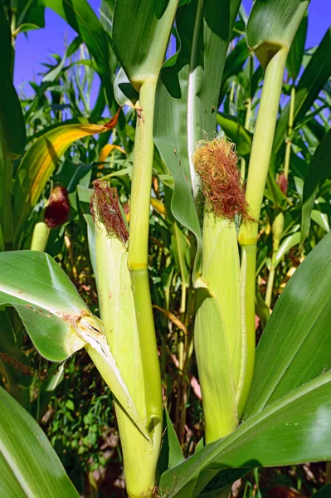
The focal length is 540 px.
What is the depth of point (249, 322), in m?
0.520
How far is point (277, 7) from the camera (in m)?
0.503
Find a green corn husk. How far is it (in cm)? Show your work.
Position in the image: (221, 291)
Edge pixels: (218, 142), (221, 436)
Apparent span = √((221 - 218)² + (436 - 142)²) = 294 px
Physical span ≈ 28.1 cm
Depth = focal length · physical span / apparent span = 540 · 28.1 / 294 = 51.6 cm
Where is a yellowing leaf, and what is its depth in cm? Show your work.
Position in the image: (46, 164)
Edge pixels: (16, 241), (119, 109)
Apparent span = √((119 - 16)² + (241 - 109)²) = 167 px
Physical span ≈ 23.1 cm
Depth = focal length · physical span / apparent span = 540 · 23.1 / 167 = 74.7 cm
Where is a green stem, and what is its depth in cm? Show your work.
Position in the image: (255, 197)
Edge pixels: (238, 411), (283, 47)
Apparent span = √((283 - 238)² + (411 - 47)²) = 367 px
Physical span ≈ 34.5 cm
Depth = focal length · physical span / apparent span = 540 · 34.5 / 367 = 50.8 cm
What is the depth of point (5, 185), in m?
0.740
